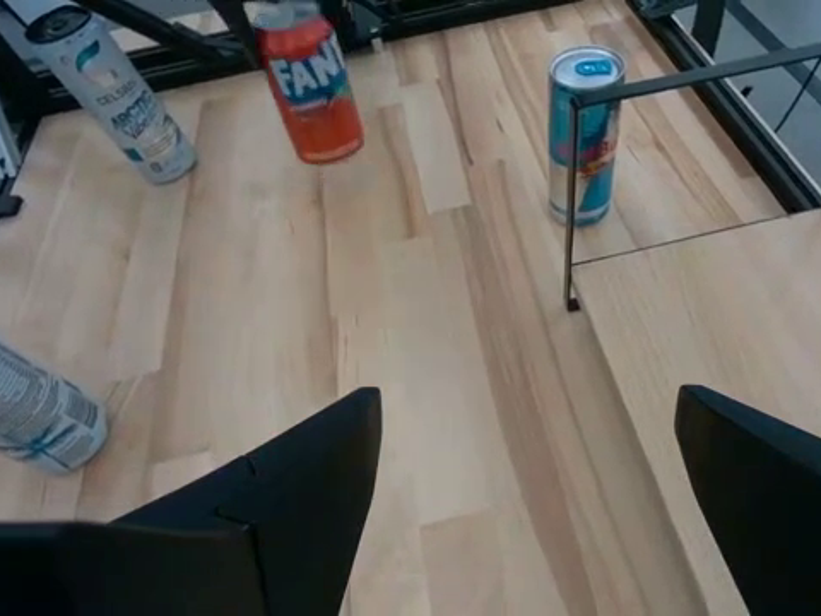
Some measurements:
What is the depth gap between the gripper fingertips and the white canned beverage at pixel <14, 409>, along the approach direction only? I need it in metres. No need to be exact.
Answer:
roughly 0.20m
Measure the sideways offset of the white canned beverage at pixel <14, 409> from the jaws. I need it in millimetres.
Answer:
297mm to the left
